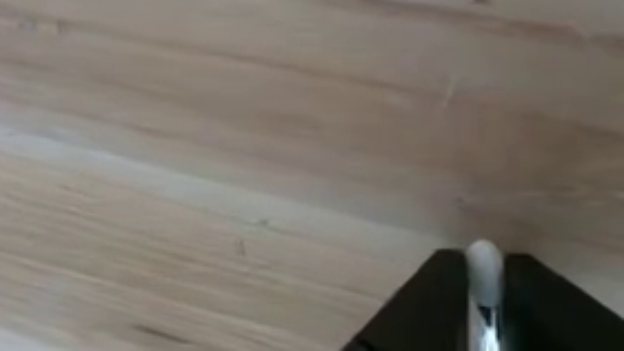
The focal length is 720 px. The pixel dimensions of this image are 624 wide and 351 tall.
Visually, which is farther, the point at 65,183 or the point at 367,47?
the point at 65,183

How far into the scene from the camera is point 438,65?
96mm

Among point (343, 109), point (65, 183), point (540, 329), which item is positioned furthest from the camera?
point (65, 183)

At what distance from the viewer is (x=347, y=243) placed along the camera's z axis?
11.2 centimetres

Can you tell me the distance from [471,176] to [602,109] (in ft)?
0.067

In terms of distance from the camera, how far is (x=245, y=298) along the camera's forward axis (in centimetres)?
12.4

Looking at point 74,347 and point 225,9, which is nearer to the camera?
point 225,9

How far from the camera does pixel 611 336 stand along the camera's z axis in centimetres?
7.2

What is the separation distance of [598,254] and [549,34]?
3.2 cm

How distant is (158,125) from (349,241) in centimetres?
3.5

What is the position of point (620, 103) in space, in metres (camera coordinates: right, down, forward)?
(0.040, -0.009, 0.088)

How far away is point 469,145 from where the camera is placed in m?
0.098

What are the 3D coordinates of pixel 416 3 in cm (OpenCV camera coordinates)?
(1.4, -2.3, 9.4)

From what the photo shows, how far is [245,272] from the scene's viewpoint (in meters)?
0.122

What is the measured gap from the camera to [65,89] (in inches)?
4.73

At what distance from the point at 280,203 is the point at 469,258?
3.0 cm

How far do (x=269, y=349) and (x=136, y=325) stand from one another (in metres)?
0.026

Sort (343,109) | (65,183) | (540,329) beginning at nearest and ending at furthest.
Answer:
(540,329) → (343,109) → (65,183)

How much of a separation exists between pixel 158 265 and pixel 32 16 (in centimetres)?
4.4

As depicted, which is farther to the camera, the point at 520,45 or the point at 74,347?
the point at 74,347

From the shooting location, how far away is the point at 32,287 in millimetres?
141

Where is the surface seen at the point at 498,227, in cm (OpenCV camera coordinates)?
(2.7, 0.8, 10.2)

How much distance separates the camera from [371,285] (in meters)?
0.114
